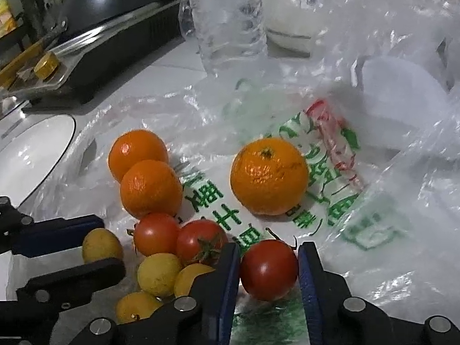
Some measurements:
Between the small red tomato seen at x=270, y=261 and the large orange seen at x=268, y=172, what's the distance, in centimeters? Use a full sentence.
The direct distance between the small red tomato seen at x=270, y=261 and the large orange seen at x=268, y=172 works out to 5.1 centimeters.
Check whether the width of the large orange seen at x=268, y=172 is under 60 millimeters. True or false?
true
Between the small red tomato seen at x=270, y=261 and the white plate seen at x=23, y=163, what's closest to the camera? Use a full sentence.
Of the small red tomato seen at x=270, y=261 and the white plate seen at x=23, y=163, the camera is closer to the small red tomato.
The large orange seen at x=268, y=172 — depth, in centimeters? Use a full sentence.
The large orange seen at x=268, y=172 appears at a camera distance of 14.8 centimeters.
